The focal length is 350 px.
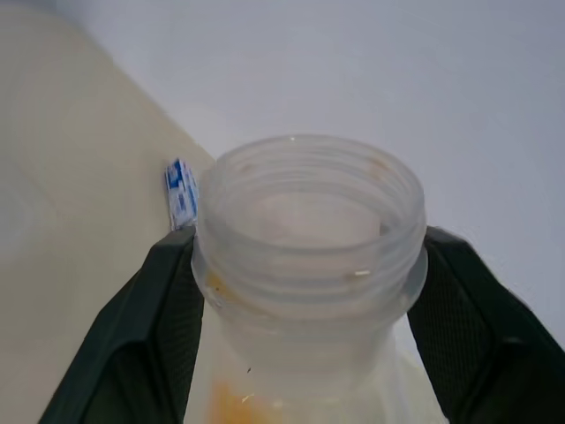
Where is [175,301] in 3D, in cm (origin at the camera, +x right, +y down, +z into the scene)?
(-1.9, 1.7, 6.6)

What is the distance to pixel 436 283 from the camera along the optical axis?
7.2 centimetres

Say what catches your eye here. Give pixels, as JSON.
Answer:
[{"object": "orange liquid", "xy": [231, 403]}]

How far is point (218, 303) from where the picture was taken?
0.075 meters

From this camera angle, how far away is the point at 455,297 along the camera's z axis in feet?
0.222

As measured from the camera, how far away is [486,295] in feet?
0.208

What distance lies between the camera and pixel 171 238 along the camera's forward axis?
3.17 inches

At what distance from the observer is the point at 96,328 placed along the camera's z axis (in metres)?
0.061

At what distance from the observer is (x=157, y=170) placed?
1.787 feet

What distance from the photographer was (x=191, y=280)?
2.92 inches
